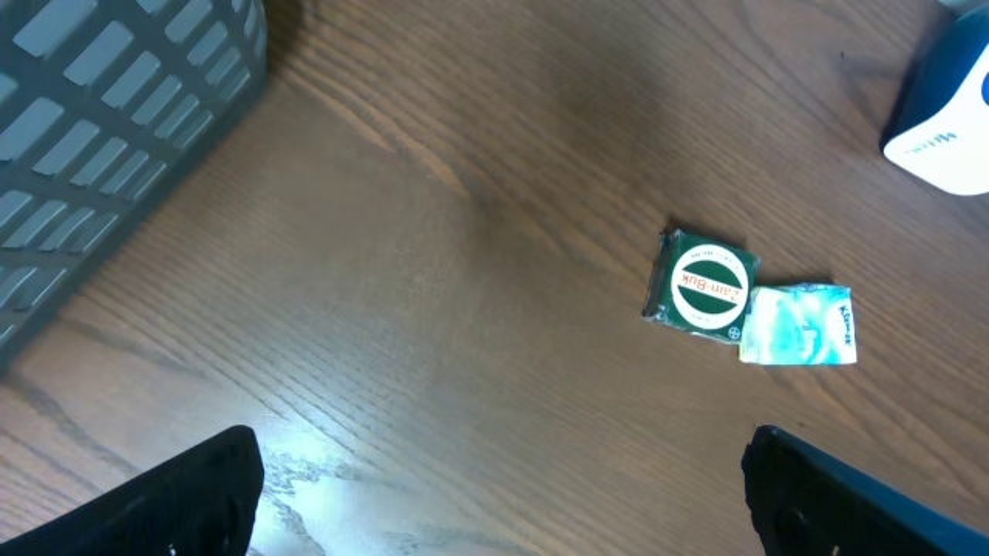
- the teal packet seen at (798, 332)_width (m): 0.053
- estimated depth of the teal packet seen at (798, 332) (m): 0.332
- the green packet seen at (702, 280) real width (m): 0.063
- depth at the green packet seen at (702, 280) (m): 0.331
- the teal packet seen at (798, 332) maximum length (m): 0.076
